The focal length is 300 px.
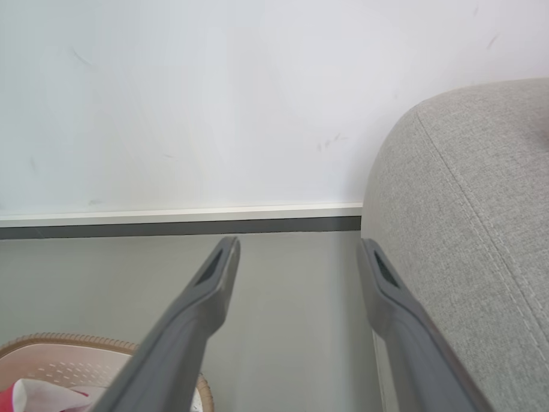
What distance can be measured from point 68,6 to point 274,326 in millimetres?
540

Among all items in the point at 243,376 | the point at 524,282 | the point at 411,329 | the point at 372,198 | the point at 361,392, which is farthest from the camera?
the point at 243,376

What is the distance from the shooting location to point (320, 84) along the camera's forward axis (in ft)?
1.447

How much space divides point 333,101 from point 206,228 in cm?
37.5

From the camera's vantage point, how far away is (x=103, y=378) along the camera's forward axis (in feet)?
1.217

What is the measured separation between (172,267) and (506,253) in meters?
0.573

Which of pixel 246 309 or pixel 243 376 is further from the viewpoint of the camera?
pixel 246 309

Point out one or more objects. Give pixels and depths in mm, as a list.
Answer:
- seat (519, 228): 146 mm

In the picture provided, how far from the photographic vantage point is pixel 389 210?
0.266 metres

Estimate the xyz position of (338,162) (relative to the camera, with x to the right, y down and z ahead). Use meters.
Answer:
(0.114, -0.077, 0.522)

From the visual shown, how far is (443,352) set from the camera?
5.8 cm

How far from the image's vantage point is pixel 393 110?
1.484 feet

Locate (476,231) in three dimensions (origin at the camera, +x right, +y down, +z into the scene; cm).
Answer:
(12.1, 1.5, 16.3)

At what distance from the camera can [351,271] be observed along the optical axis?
533mm

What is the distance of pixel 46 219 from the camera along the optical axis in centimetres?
66.8

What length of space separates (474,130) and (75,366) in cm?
50.8

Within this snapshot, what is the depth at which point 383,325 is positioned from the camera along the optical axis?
7.5 centimetres

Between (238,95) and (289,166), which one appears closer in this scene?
(238,95)
